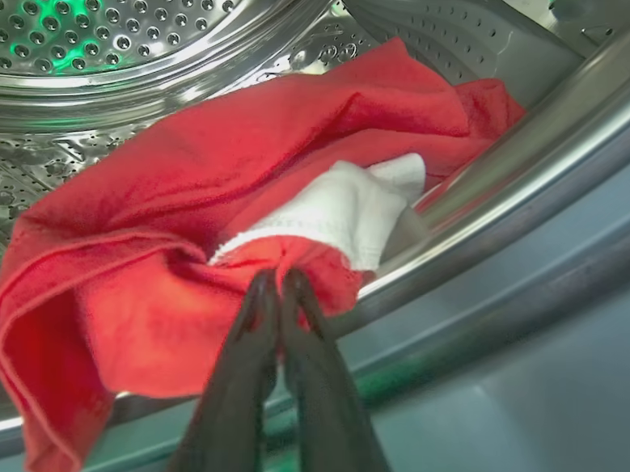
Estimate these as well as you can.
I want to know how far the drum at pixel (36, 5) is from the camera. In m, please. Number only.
0.266
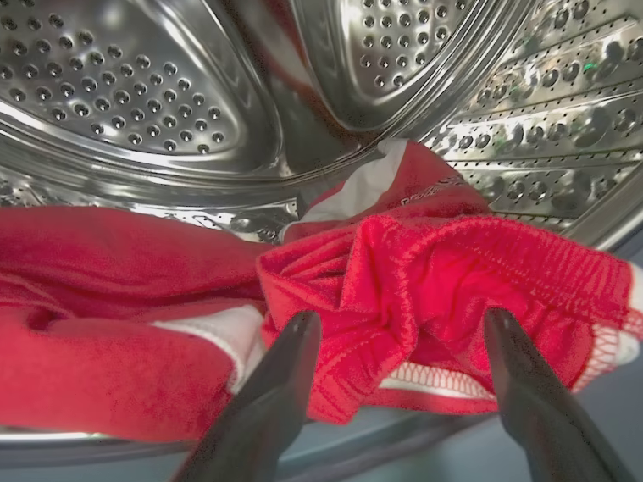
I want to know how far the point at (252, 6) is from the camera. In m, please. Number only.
0.327
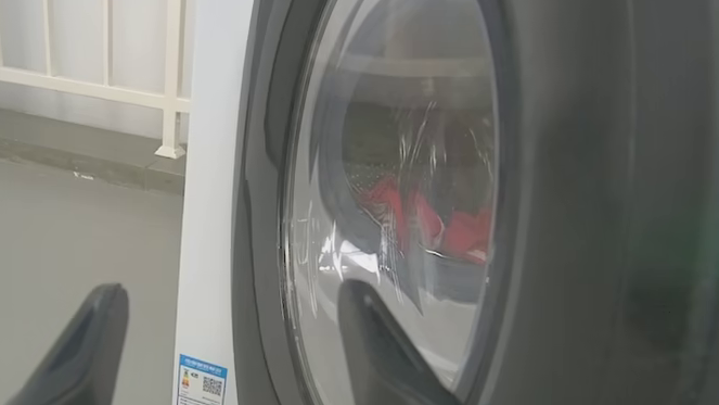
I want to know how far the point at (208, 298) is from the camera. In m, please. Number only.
0.623
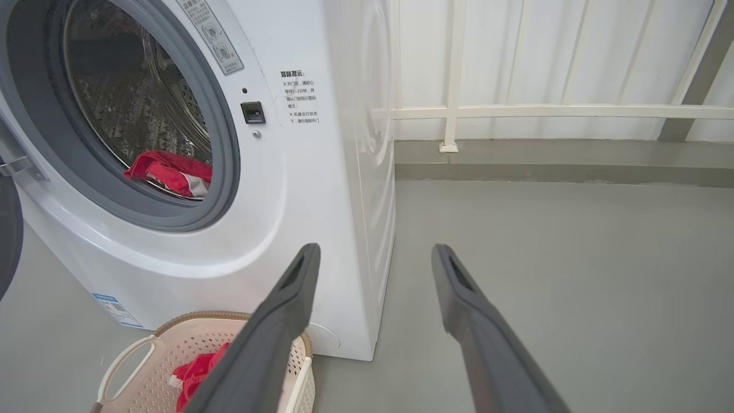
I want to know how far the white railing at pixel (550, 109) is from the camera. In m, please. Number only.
1.080
